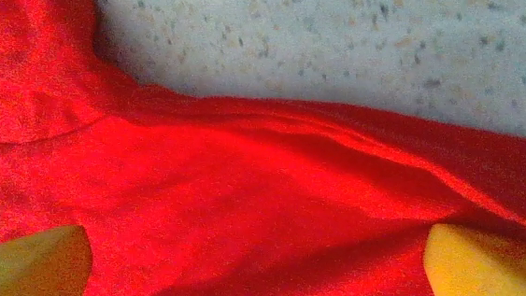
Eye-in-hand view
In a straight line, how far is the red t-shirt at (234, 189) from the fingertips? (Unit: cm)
My estimate: 3.0 centimeters.

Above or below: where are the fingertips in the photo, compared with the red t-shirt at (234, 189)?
In the photo, the fingertips are below the red t-shirt at (234, 189).

